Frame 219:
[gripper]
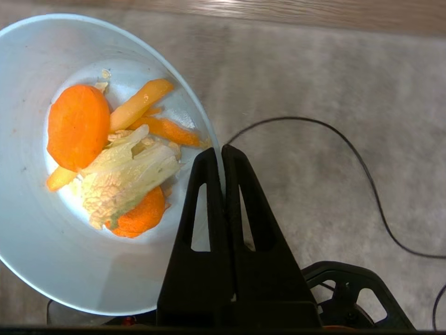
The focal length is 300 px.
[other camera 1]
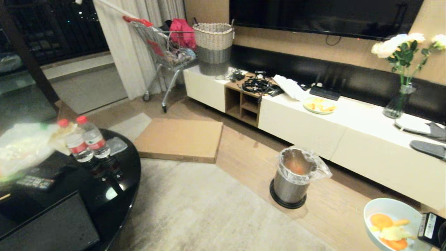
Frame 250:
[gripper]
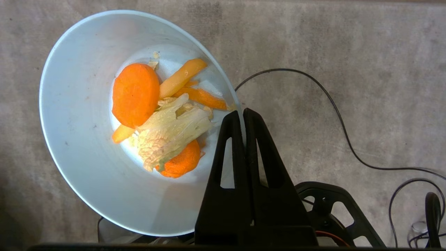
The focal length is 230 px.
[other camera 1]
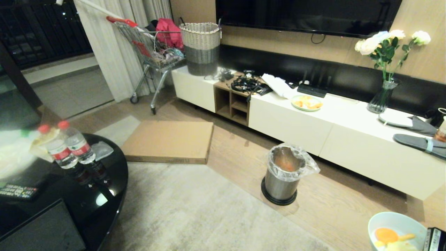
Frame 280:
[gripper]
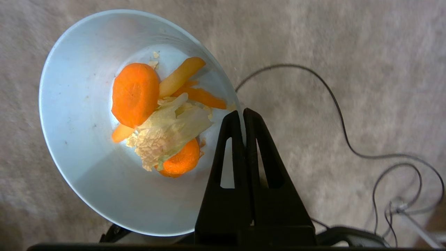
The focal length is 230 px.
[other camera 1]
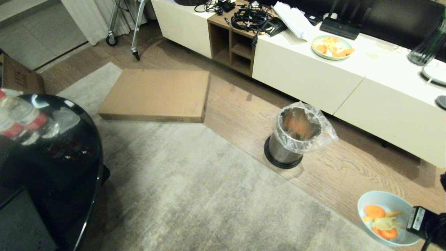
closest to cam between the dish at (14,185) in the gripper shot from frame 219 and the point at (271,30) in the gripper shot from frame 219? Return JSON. {"estimate": "dish at (14,185) in the gripper shot from frame 219"}
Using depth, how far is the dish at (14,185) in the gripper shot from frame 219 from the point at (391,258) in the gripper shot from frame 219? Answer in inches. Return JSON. {"estimate_in": 36.5}
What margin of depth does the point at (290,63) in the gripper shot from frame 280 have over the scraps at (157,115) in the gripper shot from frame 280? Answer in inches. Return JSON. {"estimate_in": 19.7}
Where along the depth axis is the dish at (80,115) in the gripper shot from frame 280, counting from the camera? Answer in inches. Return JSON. {"estimate_in": 5.6}
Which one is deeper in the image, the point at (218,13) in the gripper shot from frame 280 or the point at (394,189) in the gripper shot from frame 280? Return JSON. {"estimate": "point at (394,189) in the gripper shot from frame 280"}
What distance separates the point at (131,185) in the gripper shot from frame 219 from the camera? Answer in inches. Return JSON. {"estimate_in": 5.1}
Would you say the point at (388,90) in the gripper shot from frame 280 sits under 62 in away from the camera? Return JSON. {"estimate": true}
